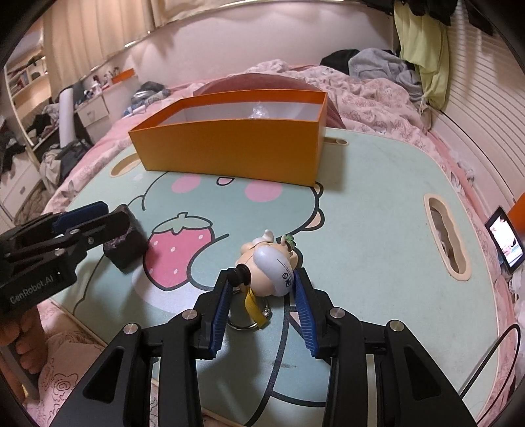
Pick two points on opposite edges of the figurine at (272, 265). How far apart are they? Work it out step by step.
Actual size ≈ 3.0 cm
Opposite edges: (240, 257), (292, 270)
Size in the image = √((292 - 240)² + (270 - 257)²) = 54 px
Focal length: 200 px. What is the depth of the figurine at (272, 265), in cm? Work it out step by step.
Depth = focal length · actual size / size in the image = 200 · 3.0 / 54 = 11.1 cm
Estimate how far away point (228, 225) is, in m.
0.166
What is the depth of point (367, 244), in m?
0.139
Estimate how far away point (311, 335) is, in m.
0.068
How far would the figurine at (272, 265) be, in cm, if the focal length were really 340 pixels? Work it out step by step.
Depth = focal length · actual size / size in the image = 340 · 3.0 / 54 = 18.9 cm
